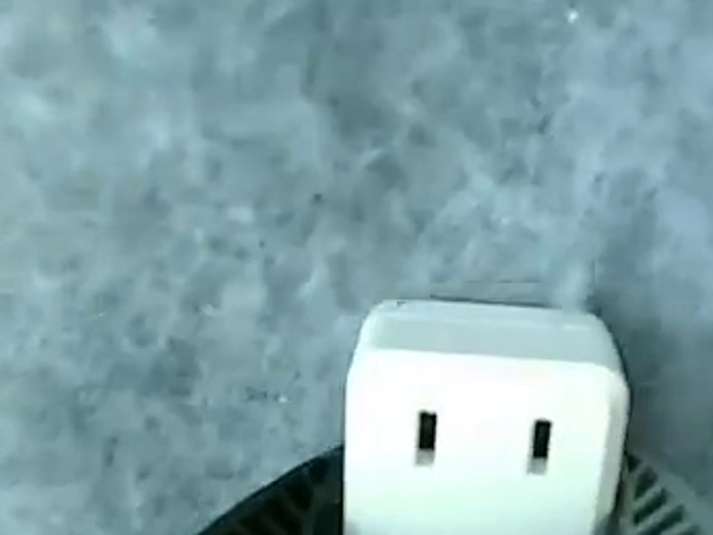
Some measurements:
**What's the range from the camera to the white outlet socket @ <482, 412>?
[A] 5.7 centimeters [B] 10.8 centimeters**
B

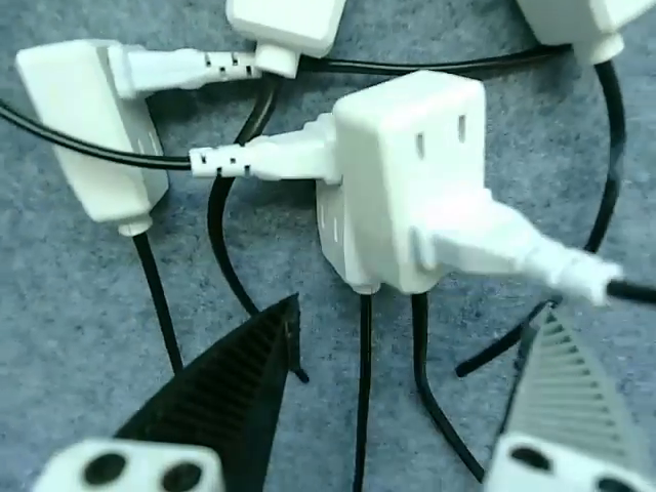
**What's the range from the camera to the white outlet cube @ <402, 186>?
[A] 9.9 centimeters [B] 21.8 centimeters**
A

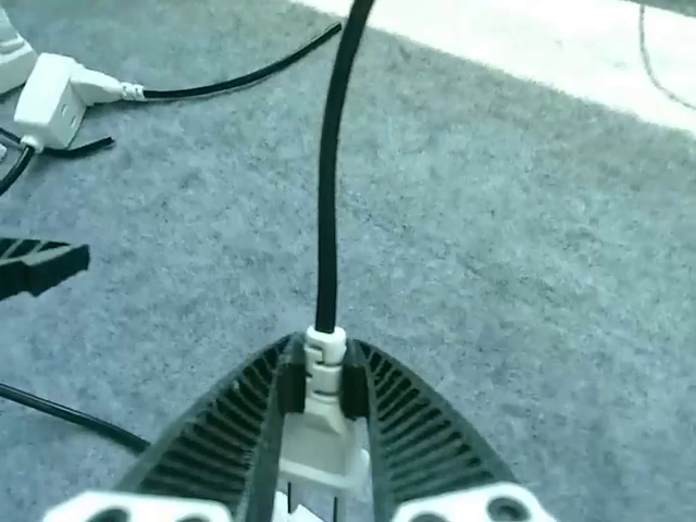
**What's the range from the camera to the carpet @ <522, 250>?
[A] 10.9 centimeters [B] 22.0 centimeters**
B

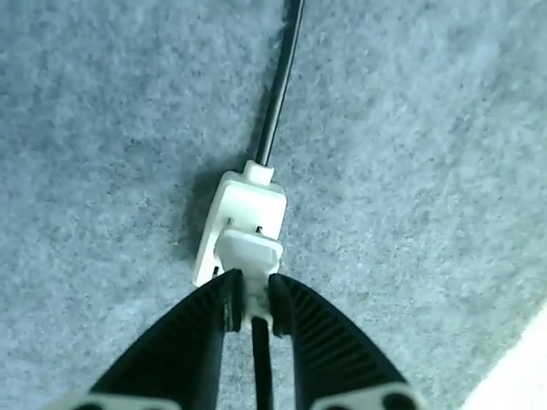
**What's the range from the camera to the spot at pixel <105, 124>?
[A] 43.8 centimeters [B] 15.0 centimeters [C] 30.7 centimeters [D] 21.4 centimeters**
B

